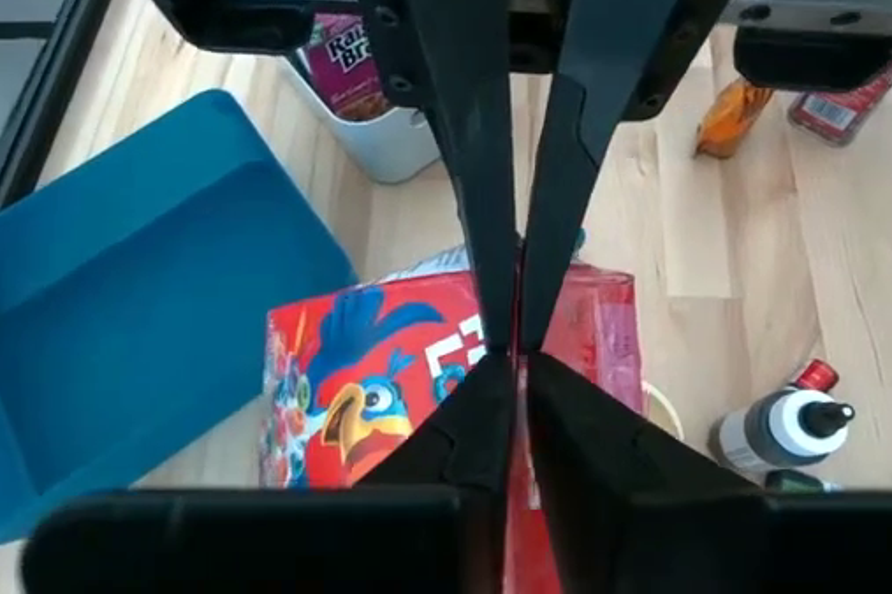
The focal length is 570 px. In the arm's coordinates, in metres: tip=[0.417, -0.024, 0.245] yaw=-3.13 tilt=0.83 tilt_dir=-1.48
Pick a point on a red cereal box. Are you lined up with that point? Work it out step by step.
Red cereal box: pixel (377, 345)
Going straight down, the gripper lands at: (526, 514)
Error right in the picture ~ -0.036 m
Error up in the picture ~ 0.018 m
Picture right, in the arm's axes = (cos(yaw), sin(yaw)) = (cos(-3.13), sin(-3.13)) = (-1.000, -0.012)
Picture up, in the arm's axes = (-sin(yaw), cos(yaw)) = (0.012, -1.000)
Move = error right * picture right + error up * picture up = -0.036 * (-1.000, -0.012) + 0.018 * (0.012, -1.000) = (0.036, -0.018) m
Target = tip + move = (0.417, -0.024) + (0.036, -0.018) = (0.453, -0.042) m
Distance to move = sqrt(0.036**2 + (-0.018)**2) = 0.040 m
Lined up (within 0.02 m)? 0.040 >= 0.02, so no
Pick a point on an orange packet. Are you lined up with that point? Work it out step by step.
Orange packet: pixel (743, 99)
Going straight down, the gripper lands at: (526, 514)
Error right in the picture ~ 0.146 m
Error up in the picture ~ 0.231 m
Picture right, in the arm's axes = (cos(yaw), sin(yaw)) = (cos(-3.13), sin(-3.13)) = (-1.000, -0.012)
Picture up, in the arm's axes = (-sin(yaw), cos(yaw)) = (0.012, -1.000)
Move = error right * picture right + error up * picture up = 0.146 * (-1.000, -0.012) + 0.231 * (0.012, -1.000) = (-0.143, -0.233) m
Target = tip + move = (0.417, -0.024) + (-0.143, -0.233) = (0.274, -0.257) m
Distance to move = sqrt((-0.143)**2 + (-0.233)**2) = 0.273 m
Lined up (within 0.02 m)? 0.273 >= 0.02, so no
